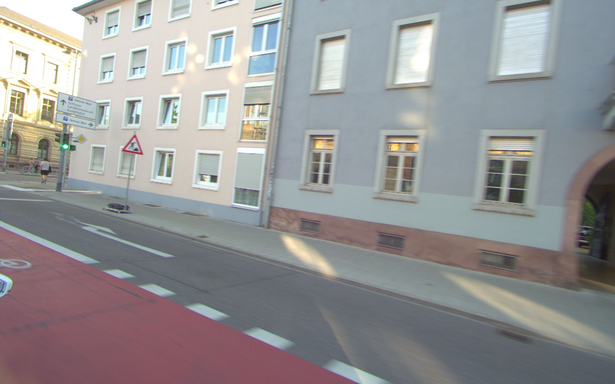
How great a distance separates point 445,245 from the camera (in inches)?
355

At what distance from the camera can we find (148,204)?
16400 mm

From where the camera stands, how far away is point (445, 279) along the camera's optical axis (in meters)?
7.43

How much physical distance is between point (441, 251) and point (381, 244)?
180cm

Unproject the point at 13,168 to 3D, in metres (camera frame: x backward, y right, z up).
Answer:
(-37.74, -35.22, 3.73)

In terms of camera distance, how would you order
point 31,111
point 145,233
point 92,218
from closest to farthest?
point 145,233
point 92,218
point 31,111

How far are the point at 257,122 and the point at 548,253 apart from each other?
454 inches

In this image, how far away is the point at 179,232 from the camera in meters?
9.62

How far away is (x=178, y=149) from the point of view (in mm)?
15423

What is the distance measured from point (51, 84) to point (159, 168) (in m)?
36.7

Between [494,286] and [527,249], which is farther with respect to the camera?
[527,249]

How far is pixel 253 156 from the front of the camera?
514 inches

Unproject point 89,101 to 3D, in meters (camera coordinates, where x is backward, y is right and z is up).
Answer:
(-17.80, -12.33, 5.36)

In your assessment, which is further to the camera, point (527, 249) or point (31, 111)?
point (31, 111)

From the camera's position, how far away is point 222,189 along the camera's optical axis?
45.3ft

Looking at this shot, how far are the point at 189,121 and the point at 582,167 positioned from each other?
1469 centimetres

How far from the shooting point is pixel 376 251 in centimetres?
1001

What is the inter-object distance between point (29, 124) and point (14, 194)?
33.0 meters

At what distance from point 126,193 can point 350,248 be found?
1371cm

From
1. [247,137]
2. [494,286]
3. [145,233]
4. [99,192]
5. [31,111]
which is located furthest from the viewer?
[31,111]

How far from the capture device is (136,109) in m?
17.6

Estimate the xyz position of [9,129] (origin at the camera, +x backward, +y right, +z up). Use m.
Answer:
(-34.56, -32.79, 7.50)
